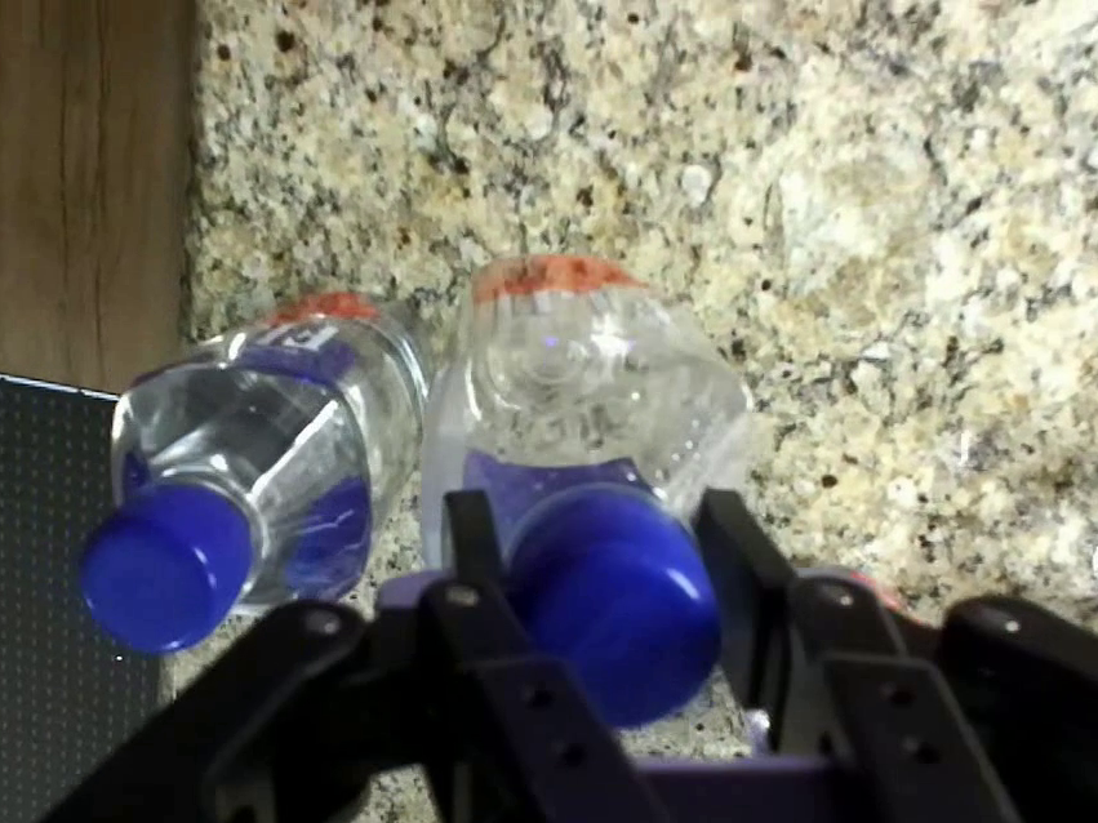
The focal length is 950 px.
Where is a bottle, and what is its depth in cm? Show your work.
Position in the image: (591, 401)
Edge pixels: (424, 464), (694, 505)
Span in the image = sqrt((694 - 424)**2 + (505 - 464)**2) = 273 px
True span ~ 4.9 cm
Distance from the camera = focal length * true span / span in the image = 950 * 4.9 / 273 = 17.1 cm
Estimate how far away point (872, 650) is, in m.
0.112
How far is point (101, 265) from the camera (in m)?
1.260
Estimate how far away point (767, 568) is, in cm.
13.8
